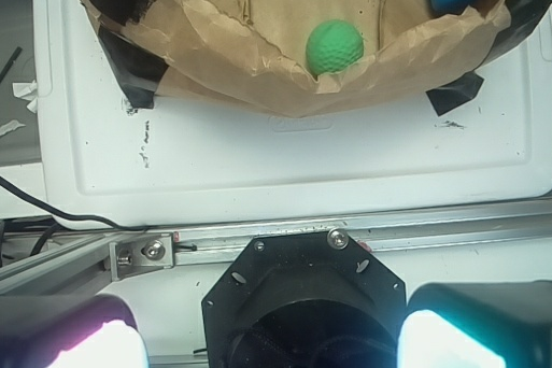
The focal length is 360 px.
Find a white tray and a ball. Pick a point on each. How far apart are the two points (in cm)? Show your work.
White tray: at (309, 166), depth ≈ 28.5 cm
Ball: at (335, 45), depth ≈ 26.0 cm
Gap across the image ≈ 8.9 cm
Depth gap = 28.5 − 26.0 = 2.5 cm
Straight-line distance = √(gap across the image² + depth gap²) = √(8.9² + 2.5²) = 9.2 cm
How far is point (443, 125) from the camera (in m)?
0.28
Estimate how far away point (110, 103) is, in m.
0.29
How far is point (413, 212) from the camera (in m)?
0.28
